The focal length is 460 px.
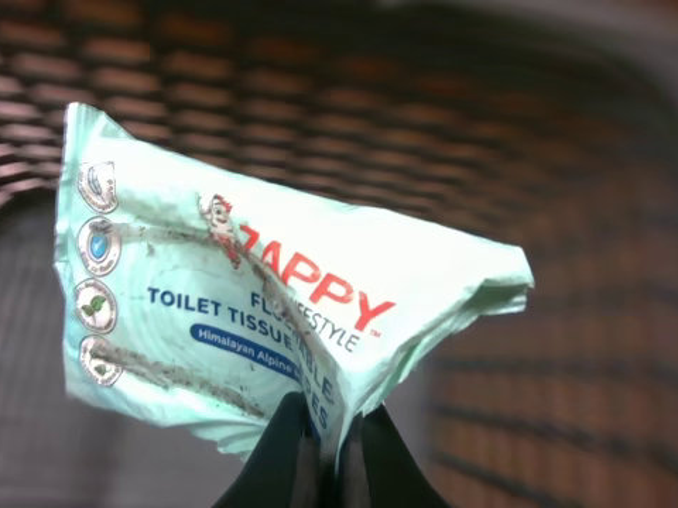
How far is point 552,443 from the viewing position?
259mm

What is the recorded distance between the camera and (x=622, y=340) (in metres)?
0.23

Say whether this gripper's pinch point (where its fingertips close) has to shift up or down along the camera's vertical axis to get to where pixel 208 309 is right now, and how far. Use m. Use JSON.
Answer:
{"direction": "up", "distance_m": 0.023}

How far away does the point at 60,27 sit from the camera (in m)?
0.18

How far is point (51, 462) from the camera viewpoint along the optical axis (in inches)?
12.33

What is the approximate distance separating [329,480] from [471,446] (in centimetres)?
29.3

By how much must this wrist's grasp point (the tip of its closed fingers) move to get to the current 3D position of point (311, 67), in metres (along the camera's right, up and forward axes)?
(-0.009, 0.115, 0.103)

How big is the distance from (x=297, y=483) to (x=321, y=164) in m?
0.24

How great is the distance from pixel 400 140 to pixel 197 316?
0.596 ft

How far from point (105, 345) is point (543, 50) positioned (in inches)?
7.16

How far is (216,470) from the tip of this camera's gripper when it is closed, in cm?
28.4

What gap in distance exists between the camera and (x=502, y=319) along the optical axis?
32.5 cm

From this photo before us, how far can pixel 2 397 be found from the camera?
0.32 m

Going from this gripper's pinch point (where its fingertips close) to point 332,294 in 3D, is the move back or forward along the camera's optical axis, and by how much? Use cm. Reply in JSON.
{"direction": "back", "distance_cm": 2.0}

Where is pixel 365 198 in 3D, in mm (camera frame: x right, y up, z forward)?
(18, 39, 323)

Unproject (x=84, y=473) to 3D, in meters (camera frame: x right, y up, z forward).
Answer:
(-0.179, -0.154, 0.316)

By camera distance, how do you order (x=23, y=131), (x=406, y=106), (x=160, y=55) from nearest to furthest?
(x=160, y=55), (x=406, y=106), (x=23, y=131)

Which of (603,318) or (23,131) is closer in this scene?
(603,318)

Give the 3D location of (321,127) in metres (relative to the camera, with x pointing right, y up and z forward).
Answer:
(-0.009, 0.067, 0.243)

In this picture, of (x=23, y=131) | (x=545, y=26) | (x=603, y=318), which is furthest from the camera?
(x=23, y=131)

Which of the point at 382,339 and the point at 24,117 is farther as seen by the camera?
the point at 24,117

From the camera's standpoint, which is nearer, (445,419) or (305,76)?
(305,76)

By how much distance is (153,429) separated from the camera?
0.33 m

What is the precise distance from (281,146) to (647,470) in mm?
243

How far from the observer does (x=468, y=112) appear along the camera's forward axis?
0.22 meters

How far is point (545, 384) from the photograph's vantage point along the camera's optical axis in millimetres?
274

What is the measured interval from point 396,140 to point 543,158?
0.08 metres
